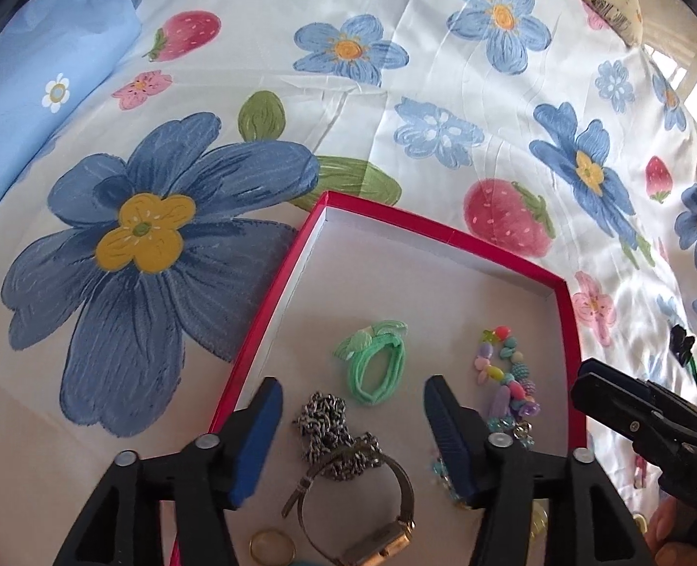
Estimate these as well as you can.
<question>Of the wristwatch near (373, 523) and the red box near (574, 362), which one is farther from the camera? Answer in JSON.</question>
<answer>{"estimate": "red box"}</answer>
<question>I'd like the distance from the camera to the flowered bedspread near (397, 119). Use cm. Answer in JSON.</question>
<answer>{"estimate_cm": 29}</answer>
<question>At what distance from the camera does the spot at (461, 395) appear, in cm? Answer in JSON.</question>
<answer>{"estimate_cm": 17}</answer>
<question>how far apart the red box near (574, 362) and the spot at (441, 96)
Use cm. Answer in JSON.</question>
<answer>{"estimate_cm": 35}</answer>
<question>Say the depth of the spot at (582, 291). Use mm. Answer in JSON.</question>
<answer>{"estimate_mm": 238}</answer>
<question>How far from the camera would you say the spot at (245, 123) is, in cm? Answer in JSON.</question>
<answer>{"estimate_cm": 25}</answer>
